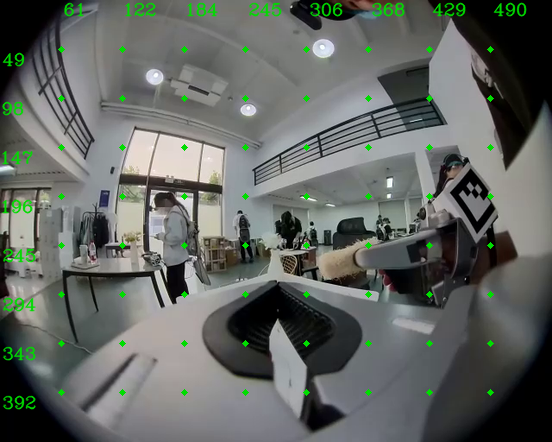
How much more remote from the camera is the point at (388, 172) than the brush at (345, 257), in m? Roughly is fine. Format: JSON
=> {"result_m": 2.7}
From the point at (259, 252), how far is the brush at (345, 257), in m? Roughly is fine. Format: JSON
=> {"result_m": 5.0}
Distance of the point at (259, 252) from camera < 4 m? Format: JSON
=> {"result": false}
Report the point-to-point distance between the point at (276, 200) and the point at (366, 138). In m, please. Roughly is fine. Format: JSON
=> {"result_m": 4.3}
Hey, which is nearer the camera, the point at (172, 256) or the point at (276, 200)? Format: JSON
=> {"result": "point at (172, 256)"}
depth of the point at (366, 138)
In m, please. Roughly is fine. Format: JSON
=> {"result_m": 2.3}
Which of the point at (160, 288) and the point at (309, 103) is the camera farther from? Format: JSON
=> {"result": "point at (309, 103)"}
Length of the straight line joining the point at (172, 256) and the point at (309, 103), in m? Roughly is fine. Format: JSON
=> {"result_m": 5.3}
